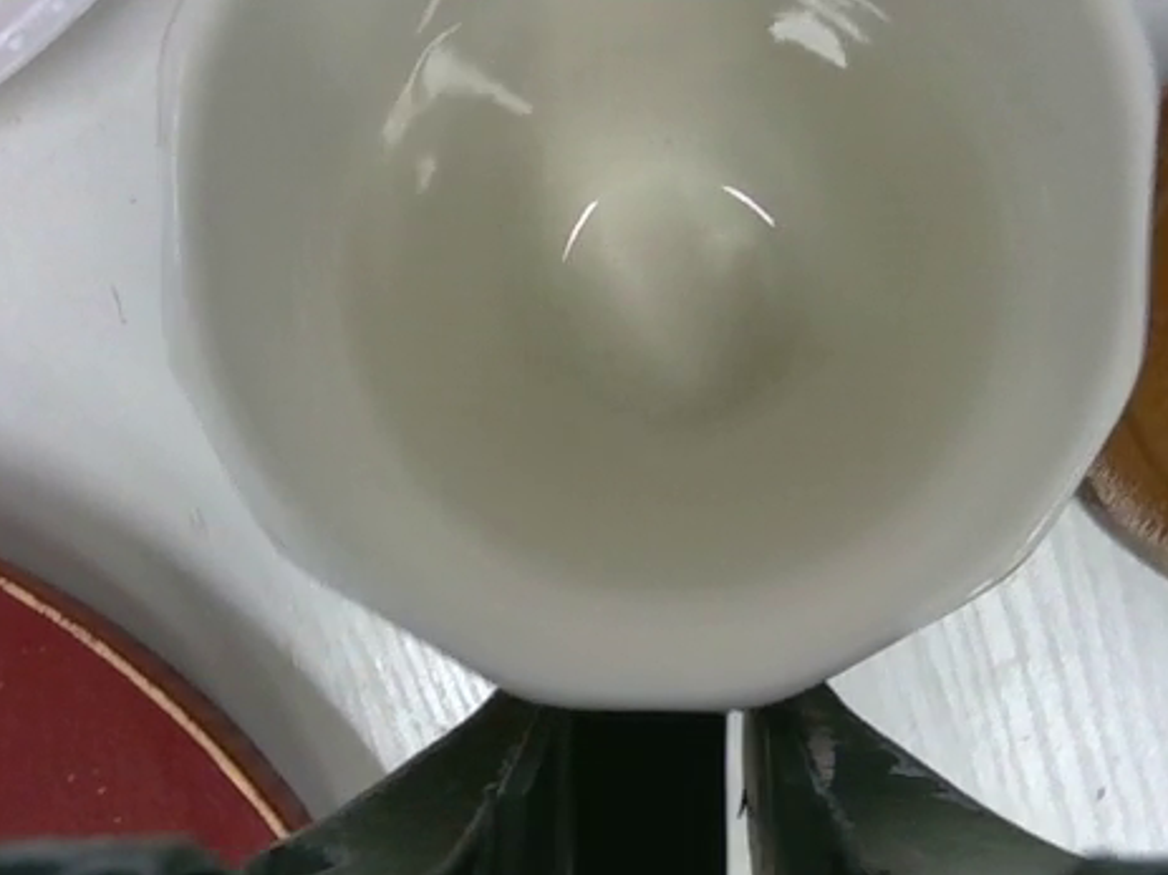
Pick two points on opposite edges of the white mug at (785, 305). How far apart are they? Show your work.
True span ~ 8.0 cm
Endpoints: (170, 305), (1144, 305)
Span in the image = 1144 - 170 = 974 px
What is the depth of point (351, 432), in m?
0.095
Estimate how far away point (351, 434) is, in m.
0.095
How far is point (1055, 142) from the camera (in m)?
0.091
